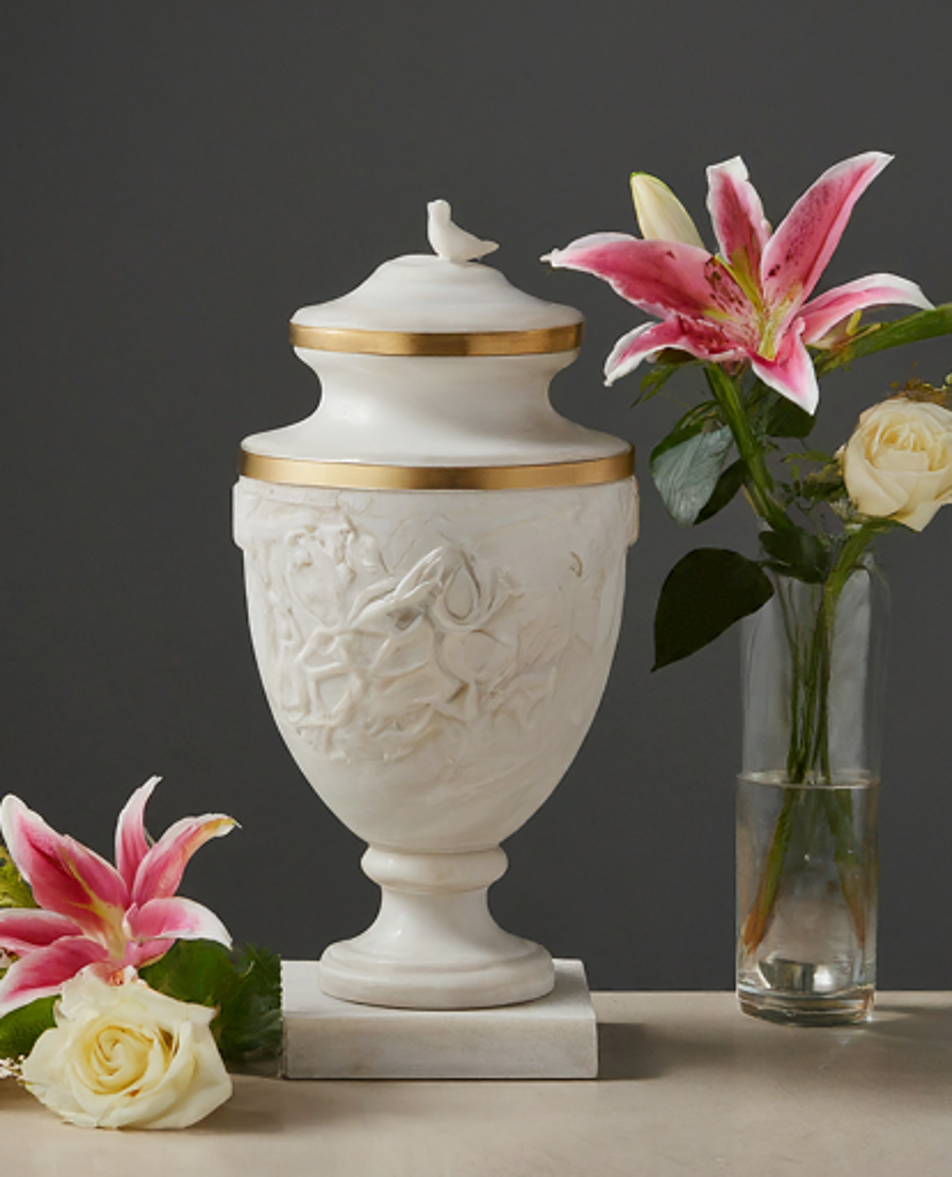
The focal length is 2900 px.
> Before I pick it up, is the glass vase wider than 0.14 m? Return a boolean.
False
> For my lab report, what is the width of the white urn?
0.15 m.
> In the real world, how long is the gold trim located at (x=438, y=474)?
0.16 m.
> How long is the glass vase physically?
0.19 m.
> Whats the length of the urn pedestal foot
0.09 m.
